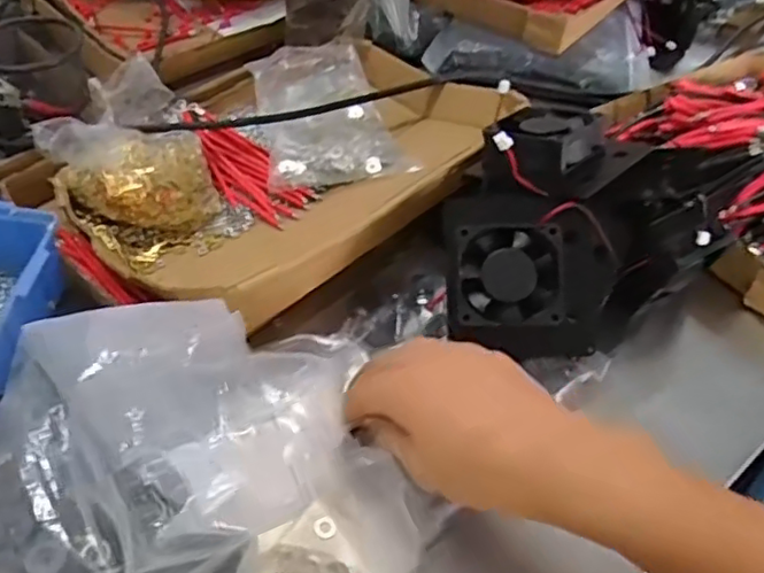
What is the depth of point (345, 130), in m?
0.56
